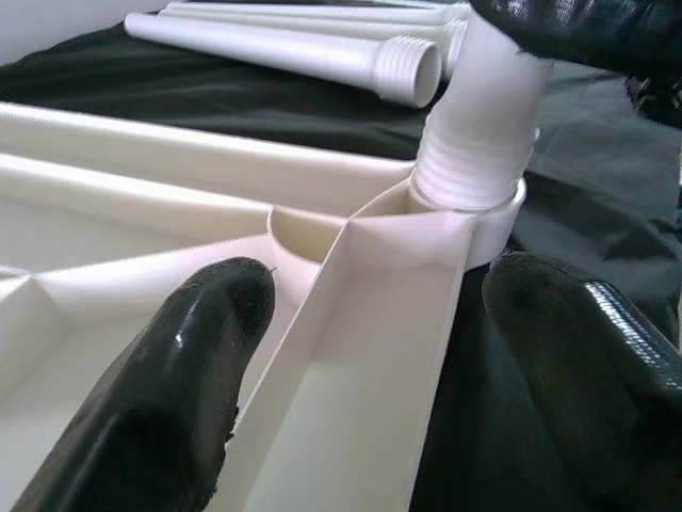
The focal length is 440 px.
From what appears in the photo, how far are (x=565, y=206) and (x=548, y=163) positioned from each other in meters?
0.05

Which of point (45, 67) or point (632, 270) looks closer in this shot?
point (632, 270)

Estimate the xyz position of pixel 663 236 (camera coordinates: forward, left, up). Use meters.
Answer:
(0.248, -0.178, 0.010)

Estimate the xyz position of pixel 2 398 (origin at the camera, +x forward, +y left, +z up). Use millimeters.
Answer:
(173, 138, -58)

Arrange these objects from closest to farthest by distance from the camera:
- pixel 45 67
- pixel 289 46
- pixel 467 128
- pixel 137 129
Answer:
pixel 467 128 < pixel 137 129 < pixel 289 46 < pixel 45 67

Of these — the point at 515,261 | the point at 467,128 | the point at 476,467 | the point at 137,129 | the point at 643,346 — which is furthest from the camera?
the point at 137,129

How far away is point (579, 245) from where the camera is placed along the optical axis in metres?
0.24

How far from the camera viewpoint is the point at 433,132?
0.21m

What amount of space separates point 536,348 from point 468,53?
0.14 metres

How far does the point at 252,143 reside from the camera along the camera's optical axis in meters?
0.26

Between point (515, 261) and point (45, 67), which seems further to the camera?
point (45, 67)

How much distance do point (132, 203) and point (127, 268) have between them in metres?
0.06

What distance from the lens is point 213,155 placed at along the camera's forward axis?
0.26 m

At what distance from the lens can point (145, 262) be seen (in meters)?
0.20

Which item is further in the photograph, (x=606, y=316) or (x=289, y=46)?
(x=289, y=46)

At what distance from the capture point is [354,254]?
213mm

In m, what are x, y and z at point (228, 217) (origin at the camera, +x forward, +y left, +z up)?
(0.220, 0.060, 0.018)

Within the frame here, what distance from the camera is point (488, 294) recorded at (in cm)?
10.2

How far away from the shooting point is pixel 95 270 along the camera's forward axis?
0.20m

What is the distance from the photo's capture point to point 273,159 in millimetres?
251

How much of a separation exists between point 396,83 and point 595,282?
0.29m

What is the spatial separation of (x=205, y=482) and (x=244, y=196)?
21.0 centimetres

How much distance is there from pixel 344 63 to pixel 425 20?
0.11 metres
